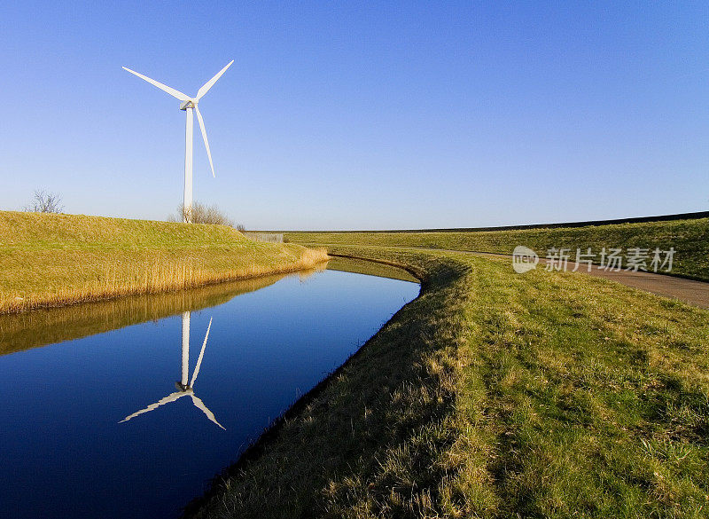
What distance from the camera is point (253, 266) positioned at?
141 ft

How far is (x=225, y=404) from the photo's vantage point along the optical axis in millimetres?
11250

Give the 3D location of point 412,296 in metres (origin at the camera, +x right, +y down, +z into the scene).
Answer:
(4.76, 3.05, 28.70)

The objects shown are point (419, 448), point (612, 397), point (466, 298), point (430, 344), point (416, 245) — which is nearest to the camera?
point (419, 448)

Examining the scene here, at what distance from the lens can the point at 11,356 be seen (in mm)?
14922

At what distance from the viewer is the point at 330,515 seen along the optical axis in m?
4.70

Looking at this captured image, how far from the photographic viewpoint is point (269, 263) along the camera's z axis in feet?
157

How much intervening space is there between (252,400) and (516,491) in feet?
29.9

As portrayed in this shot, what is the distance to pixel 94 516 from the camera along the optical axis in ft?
22.3

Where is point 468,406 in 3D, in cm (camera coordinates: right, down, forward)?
(203, 262, 625)

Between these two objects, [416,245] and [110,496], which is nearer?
[110,496]

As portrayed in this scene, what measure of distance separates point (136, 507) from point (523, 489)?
7356mm

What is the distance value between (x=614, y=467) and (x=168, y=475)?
8.64 metres

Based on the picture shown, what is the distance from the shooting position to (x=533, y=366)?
8.12 metres

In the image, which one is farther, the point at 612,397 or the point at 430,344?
the point at 430,344

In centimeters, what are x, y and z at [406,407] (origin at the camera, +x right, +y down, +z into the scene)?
(102, 292, 690)

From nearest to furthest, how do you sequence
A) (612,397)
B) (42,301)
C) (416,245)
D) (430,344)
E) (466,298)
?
(612,397)
(430,344)
(466,298)
(42,301)
(416,245)

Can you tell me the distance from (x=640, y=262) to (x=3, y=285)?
48.1m

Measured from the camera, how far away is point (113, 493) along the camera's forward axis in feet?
24.3

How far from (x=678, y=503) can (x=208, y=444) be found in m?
9.36

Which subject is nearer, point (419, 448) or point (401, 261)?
point (419, 448)

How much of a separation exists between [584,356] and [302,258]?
47248 millimetres

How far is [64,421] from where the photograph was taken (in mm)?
10117
